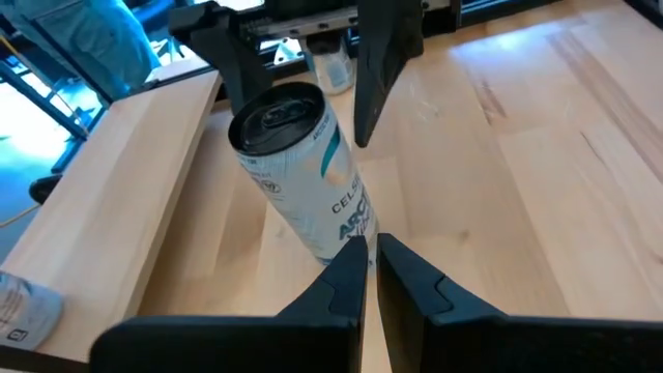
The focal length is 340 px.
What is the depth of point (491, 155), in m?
0.30
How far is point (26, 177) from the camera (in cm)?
222.0
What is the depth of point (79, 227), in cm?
35.3
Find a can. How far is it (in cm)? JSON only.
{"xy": [286, 138], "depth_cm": 15.6}
